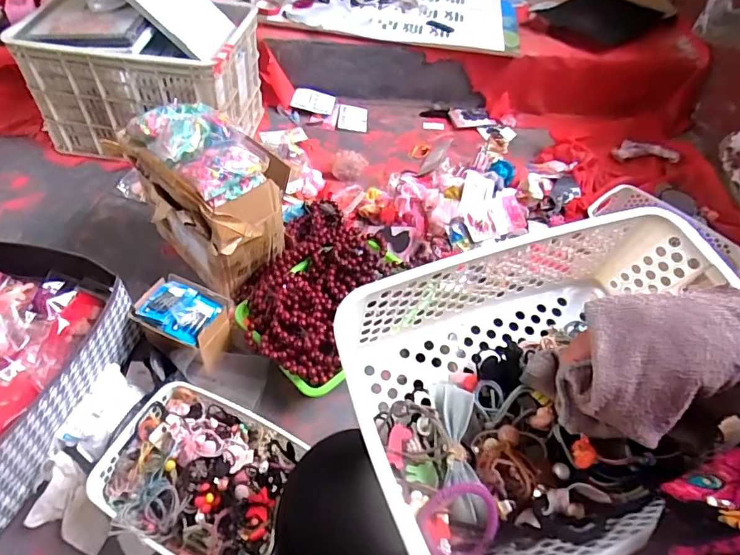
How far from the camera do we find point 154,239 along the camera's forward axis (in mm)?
1093

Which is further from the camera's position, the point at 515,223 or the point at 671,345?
the point at 515,223

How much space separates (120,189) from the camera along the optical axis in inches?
46.60

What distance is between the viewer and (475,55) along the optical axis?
1.495 m

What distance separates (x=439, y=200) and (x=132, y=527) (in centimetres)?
80.8

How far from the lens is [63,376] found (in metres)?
0.663

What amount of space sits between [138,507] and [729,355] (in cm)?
67.1

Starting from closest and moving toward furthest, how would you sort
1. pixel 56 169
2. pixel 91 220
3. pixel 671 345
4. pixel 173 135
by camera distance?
1. pixel 671 345
2. pixel 173 135
3. pixel 91 220
4. pixel 56 169

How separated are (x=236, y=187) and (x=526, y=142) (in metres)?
0.979

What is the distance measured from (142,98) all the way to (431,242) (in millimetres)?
778

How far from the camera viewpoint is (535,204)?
49.01 inches

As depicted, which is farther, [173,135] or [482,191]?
[482,191]

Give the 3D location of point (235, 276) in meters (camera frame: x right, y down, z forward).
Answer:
(-0.261, -0.003, 0.920)

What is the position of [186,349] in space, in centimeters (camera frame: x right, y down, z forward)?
(-30.3, 11.8, 78.4)

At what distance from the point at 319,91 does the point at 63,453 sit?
1.207 metres

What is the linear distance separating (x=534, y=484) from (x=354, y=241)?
2.245 feet

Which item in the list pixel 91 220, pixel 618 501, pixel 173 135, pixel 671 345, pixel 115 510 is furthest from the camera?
pixel 91 220

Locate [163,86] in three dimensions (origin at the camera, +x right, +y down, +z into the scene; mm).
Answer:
(-489, -452, 1091)

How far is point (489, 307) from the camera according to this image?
432 millimetres

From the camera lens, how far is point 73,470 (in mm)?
709

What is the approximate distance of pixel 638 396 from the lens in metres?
0.294

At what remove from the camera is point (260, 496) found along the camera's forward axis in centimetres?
64.8

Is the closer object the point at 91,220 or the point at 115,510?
the point at 115,510
